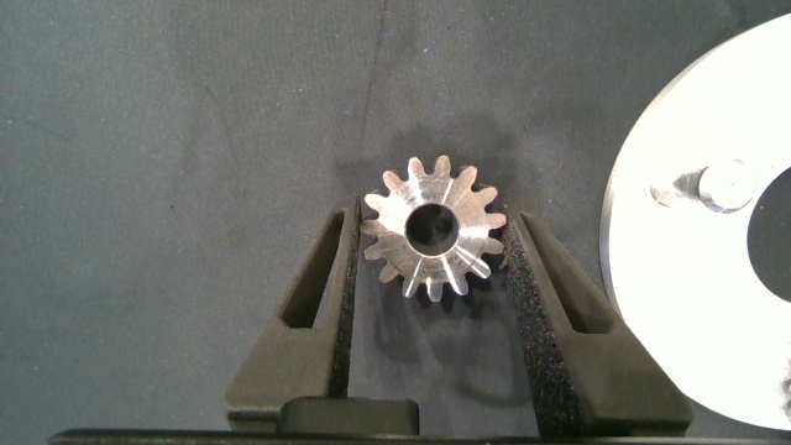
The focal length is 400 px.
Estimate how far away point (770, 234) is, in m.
0.134
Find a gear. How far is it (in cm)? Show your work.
Position in the image: (435, 241)
Opposite edges: (426, 286), (441, 156)
Apparent size = √((441 − 426)² + (286 − 156)²) = 131 px
Physical size ≈ 4.0 cm
Depth = focal length × physical size ÷ apparent size = 400 × 4.0 ÷ 131 = 12.2 cm
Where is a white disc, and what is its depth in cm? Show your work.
Position in the image: (707, 319)
Opposite edges: (695, 63), (695, 399)
Apparent size = 399 − 63 = 336 px
Physical size ≈ 11.2 cm
Depth = focal length × physical size ÷ apparent size = 400 × 11.2 ÷ 336 = 13.3 cm
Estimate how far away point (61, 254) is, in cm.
14.6
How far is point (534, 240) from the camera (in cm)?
10.8
